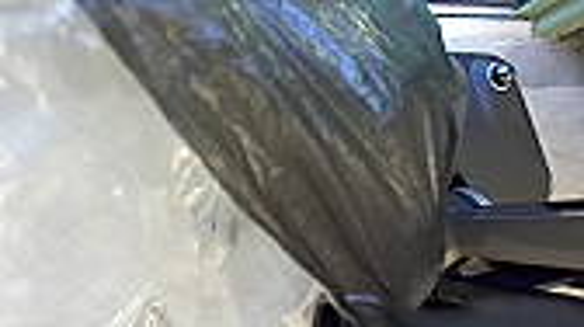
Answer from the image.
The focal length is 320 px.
Q1. How far away from the viewer does the point at [519, 50] sit?
A1. Close to 103.4 cm.

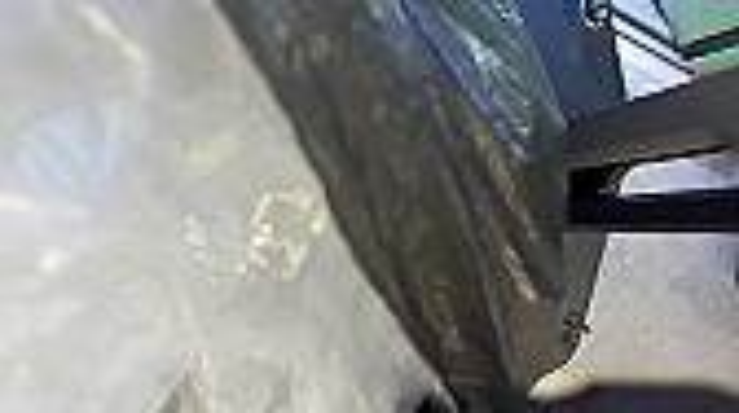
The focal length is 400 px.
Q2. How far away from the viewer does the point at [521, 388] sit?
A2. Close to 12.3 cm.

